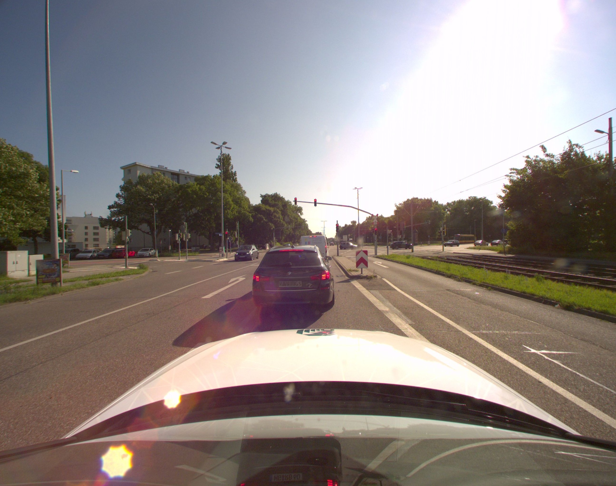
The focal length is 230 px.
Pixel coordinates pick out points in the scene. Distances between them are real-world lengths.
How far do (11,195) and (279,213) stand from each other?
44.6 metres

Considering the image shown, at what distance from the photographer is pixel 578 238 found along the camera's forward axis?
20.8 m

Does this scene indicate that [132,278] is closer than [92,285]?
No

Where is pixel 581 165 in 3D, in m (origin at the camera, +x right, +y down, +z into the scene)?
(22.43, -6.28, 19.21)

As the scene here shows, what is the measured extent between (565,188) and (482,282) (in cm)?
2100

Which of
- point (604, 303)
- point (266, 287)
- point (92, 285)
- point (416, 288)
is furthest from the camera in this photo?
point (92, 285)

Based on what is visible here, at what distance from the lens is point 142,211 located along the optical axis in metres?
49.1

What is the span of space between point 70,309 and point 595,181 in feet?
107

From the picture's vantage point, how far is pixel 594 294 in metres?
6.06

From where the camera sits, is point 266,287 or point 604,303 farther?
point 604,303

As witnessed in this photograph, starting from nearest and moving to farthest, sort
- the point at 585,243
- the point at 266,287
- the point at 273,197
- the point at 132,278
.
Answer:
the point at 266,287 → the point at 132,278 → the point at 585,243 → the point at 273,197

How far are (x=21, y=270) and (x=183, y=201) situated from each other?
145 feet

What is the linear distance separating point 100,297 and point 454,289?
37.5 feet

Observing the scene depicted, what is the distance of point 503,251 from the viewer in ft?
91.8

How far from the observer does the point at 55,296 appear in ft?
25.9

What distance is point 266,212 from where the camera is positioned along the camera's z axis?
5800 centimetres

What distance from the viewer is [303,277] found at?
4.68 m

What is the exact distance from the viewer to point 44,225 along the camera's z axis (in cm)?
2294

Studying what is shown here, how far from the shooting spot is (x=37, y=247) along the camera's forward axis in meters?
47.1

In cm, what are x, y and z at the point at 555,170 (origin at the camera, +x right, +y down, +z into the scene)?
(2248, -647, 2135)

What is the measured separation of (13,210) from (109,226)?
30.9 meters

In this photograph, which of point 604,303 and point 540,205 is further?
point 540,205

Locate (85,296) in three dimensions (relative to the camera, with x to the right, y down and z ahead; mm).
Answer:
(-7511, 1811, 7625)
